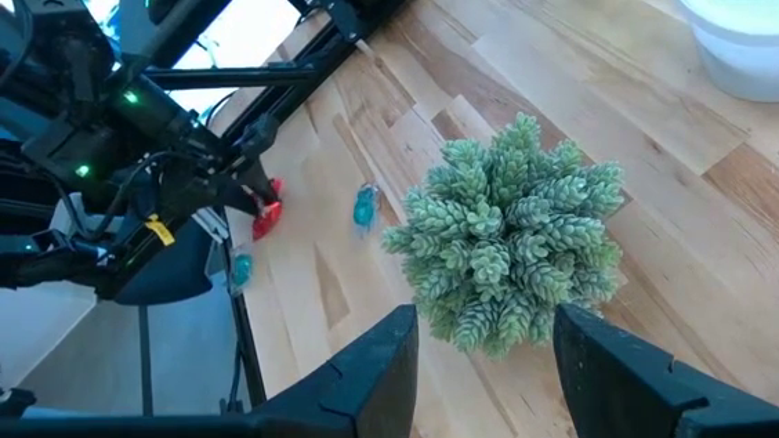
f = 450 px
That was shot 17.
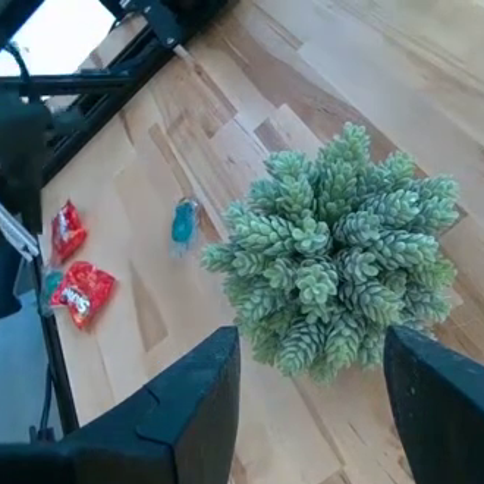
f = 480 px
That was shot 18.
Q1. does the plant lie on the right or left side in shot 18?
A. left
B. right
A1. B

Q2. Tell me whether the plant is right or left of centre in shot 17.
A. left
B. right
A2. B

